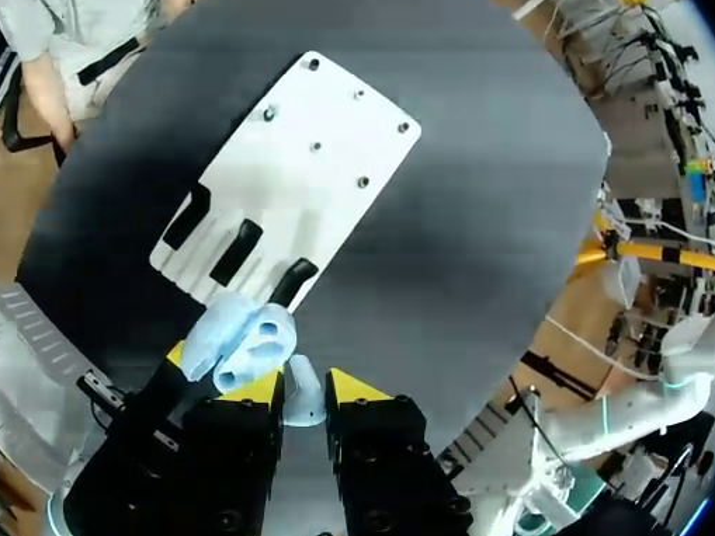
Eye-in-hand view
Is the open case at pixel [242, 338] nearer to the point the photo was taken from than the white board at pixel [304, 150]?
yes
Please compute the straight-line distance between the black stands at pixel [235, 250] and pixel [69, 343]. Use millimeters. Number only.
284
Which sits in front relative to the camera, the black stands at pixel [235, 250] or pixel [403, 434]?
pixel [403, 434]
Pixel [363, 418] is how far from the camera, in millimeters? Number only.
81
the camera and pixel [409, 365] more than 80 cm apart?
no
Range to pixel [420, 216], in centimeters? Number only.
33
